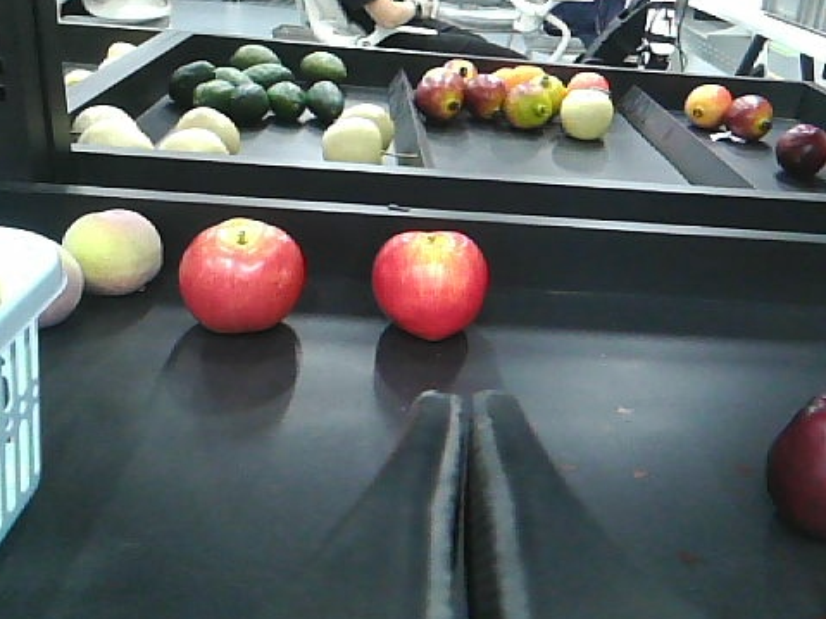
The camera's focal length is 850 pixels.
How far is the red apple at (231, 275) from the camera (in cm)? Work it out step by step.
Real size ≈ 9.8 cm
Endpoints: (180, 275), (304, 275)
Apparent size = 304 - 180 = 124 px
Distance = focal length · real size / apparent size = 850 · 9.8 / 124 = 67.2 cm
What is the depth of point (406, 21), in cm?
274.5
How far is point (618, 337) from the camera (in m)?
0.776
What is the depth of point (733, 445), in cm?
63.1
